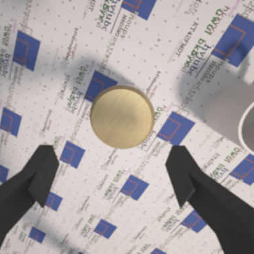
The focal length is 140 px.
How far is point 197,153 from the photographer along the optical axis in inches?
10.86

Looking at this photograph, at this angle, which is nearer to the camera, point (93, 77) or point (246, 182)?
point (93, 77)

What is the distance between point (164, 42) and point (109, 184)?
29.4cm

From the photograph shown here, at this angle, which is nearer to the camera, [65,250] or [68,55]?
[68,55]

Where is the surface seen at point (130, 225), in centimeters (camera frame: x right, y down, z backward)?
(0.7, 24.1, -34.4)

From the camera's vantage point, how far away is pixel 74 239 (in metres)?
0.379

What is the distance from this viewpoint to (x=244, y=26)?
8.40 inches

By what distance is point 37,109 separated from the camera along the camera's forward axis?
272mm

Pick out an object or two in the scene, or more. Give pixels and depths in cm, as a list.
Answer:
- can (122, 116): 15.1 cm

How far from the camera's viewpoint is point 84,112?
267mm

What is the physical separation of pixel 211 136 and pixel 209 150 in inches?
1.08

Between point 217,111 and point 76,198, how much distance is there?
0.345m

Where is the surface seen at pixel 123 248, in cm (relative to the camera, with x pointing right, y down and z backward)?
(-1.0, 32.3, -37.1)

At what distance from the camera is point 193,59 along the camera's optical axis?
0.229 meters

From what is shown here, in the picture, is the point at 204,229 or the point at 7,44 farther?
the point at 204,229

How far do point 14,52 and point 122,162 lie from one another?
0.298 meters

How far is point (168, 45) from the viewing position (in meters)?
0.226

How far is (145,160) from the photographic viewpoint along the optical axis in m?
0.288
